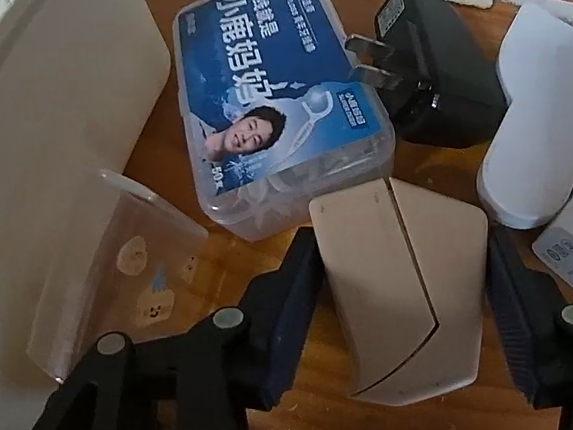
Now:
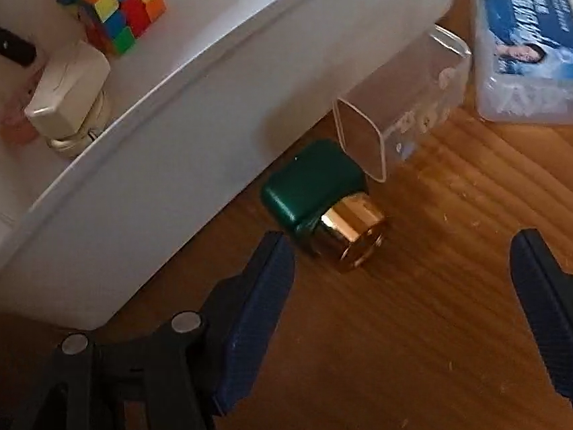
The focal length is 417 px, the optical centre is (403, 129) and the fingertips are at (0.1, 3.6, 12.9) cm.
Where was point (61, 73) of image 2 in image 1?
out of view
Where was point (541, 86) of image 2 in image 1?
[289, 184]
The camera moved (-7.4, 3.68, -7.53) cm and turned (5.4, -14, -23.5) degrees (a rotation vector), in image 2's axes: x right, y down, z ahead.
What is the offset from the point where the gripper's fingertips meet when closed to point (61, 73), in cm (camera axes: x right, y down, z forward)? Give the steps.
Match in image 1: out of view, so can't triangulate
Estimated depth ≈ 17.8 cm
Right of the camera ≈ -19.7 cm
Down from the camera ≈ -3.2 cm
Offset = (right, down, depth) − fingertips = (-19.7, -3.2, 17.8) − (0.1, 3.6, 12.9) = (-19.8, -6.8, 4.9) cm
Between the fingers? no
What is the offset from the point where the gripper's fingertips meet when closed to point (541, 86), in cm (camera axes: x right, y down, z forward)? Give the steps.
Match in image 1: (289, 184)
Lens distortion: small
Without the rotation = (289, 184) rotated by (-5.4, 14, 23.5) degrees = (370, 192)
Shift in x = 370 − 541 = -171 px
Pixels from centre = 370 − 403 = -33 px
Depth = (focal length × move right − pixels from centre × move ahead) / shift = (417 × (-7.4) − (-33) × (-7.53)) / (-171) = (-3085.8 − 248.49) / (-171) = -3334.29 / (-171) = 19.5 cm
Right of the camera ≈ 6.7 cm
Down from the camera ≈ -2.1 cm
Offset = (right, down, depth) − fingertips = (6.7, -2.1, 19.5) − (0.1, 3.6, 12.9) = (6.6, -5.7, 6.6) cm
Between the fingers? no
